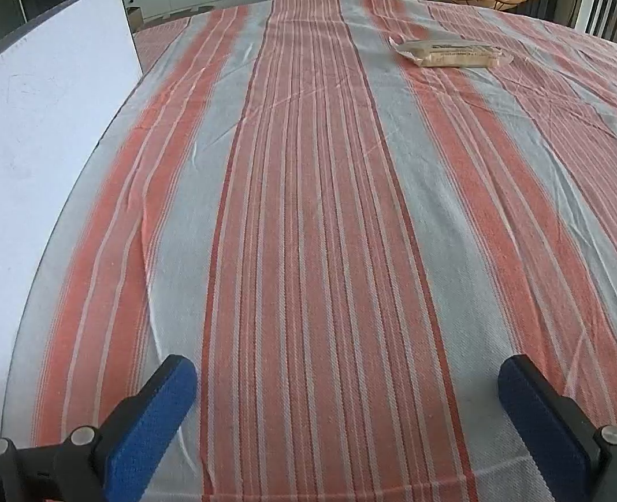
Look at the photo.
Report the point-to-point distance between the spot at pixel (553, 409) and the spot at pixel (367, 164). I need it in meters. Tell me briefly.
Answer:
About 0.136m, straight-line.
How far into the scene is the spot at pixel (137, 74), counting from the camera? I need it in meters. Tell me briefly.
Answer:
Approximately 0.263m.
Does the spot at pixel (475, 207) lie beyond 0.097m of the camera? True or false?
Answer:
True
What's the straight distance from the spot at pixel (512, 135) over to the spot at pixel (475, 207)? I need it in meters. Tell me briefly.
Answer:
Just about 0.077m.
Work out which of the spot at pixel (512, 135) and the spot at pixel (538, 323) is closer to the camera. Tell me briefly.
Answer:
The spot at pixel (538, 323) sits closer.
